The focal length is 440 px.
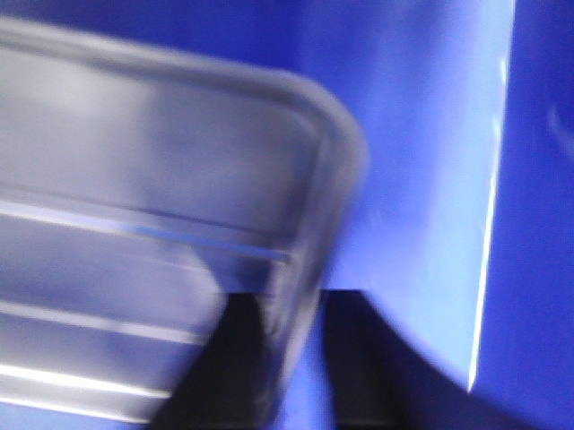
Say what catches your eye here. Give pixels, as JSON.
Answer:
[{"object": "box wall", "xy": [421, 161]}]

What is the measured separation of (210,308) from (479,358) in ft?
0.26

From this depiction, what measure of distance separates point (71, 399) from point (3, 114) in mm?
84

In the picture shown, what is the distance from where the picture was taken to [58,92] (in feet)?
0.37

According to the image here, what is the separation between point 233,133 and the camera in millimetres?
114

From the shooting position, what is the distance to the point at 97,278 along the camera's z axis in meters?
0.13

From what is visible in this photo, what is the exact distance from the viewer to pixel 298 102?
0.11 meters

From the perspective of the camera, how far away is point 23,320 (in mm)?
129

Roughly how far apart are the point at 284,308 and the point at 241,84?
0.06m

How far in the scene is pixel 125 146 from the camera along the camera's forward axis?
0.12m

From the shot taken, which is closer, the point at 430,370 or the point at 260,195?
the point at 430,370

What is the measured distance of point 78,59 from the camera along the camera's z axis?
4.40 inches

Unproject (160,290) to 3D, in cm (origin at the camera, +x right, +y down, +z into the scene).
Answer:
(-3.6, 2.6, 12.7)

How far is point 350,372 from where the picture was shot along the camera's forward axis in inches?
3.12

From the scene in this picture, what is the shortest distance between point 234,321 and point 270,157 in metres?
0.04

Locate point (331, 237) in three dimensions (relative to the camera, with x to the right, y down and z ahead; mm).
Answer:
(12, 11, 123)
